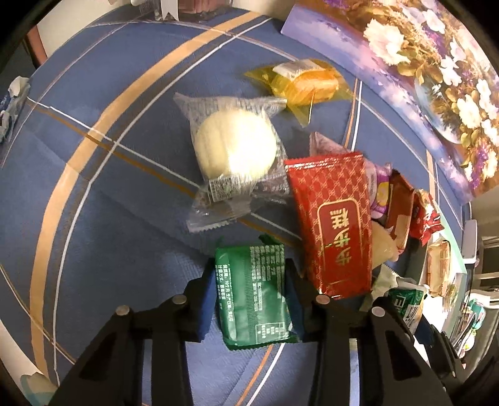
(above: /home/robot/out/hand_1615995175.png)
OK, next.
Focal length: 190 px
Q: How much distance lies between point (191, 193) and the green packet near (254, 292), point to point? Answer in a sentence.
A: My estimate is 8.3 centimetres.
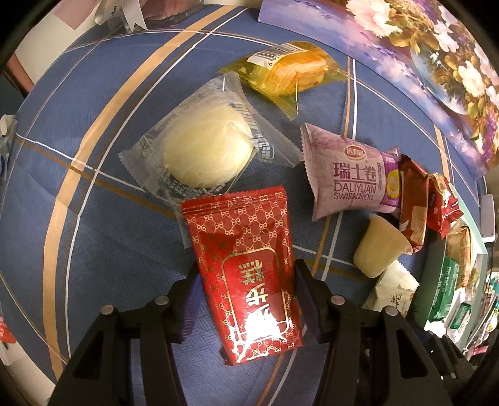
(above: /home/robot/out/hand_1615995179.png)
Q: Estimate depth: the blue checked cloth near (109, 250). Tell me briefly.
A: 11.5 centimetres from the camera.
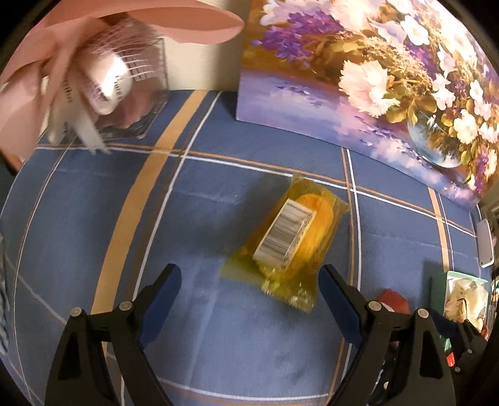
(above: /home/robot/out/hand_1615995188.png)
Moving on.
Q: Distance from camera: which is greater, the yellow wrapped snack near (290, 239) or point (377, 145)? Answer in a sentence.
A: Point (377, 145) is farther.
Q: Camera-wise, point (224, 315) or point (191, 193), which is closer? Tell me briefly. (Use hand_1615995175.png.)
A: Point (224, 315).
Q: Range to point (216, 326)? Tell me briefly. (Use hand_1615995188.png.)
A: 13.3 centimetres or so.
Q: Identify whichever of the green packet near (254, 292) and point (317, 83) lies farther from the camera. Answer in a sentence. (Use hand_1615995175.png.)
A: That's point (317, 83).
